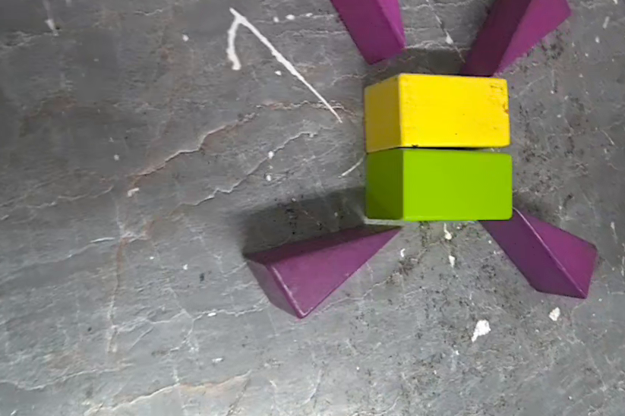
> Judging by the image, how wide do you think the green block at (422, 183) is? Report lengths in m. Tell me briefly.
About 0.029 meters across.
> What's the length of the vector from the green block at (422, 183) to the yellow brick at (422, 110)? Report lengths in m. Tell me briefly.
Somewhere around 0.029 meters.
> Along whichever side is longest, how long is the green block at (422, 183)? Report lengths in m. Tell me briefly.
0.066 meters.
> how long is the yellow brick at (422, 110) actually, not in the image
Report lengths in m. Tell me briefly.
My estimate is 0.065 meters.
